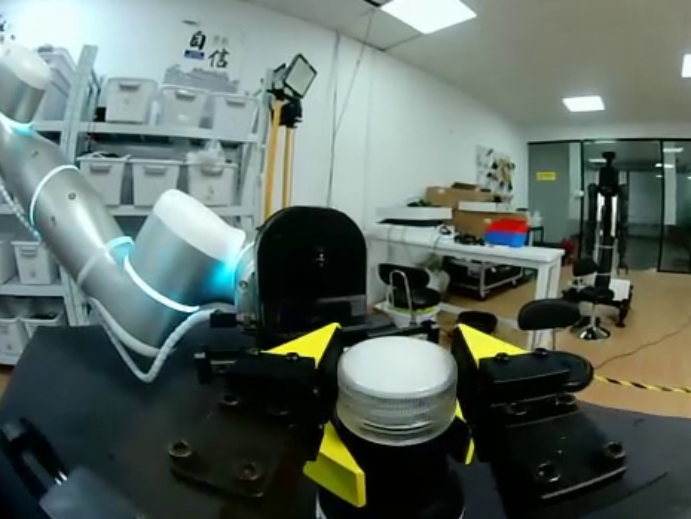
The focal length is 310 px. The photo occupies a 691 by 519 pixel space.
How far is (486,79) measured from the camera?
9.874 ft

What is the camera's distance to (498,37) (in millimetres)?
2054

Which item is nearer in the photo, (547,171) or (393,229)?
(393,229)

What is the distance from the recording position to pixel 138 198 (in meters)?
1.305

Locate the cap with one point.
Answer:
(396,388)

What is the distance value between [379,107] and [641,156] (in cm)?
438.4

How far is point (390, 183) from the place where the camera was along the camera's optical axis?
2941 mm

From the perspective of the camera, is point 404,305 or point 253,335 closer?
point 253,335

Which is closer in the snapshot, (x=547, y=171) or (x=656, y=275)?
(x=656, y=275)

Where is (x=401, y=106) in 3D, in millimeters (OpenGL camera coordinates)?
(540, 1551, -2878)

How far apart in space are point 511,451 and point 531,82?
13.484 feet

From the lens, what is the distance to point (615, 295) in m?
1.956

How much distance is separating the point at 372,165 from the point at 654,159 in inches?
180.99

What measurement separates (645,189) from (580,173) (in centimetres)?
127.2

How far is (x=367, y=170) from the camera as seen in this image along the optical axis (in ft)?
9.089

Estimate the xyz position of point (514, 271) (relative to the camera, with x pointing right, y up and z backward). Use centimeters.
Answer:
(197.9, -18.5, -332.3)

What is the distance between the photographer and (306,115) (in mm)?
2327

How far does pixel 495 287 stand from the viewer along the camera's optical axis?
3.336 m
